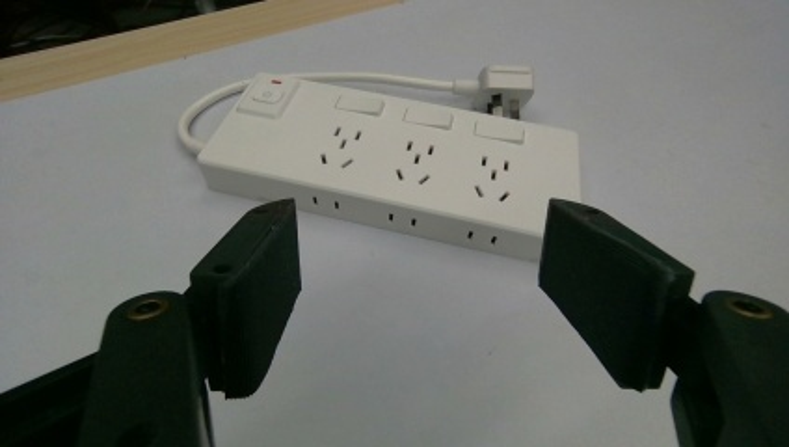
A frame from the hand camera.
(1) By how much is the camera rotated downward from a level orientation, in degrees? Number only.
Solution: 55
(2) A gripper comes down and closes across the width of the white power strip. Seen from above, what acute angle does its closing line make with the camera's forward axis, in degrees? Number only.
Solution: 14
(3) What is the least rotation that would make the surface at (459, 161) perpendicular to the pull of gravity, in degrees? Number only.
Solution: 0
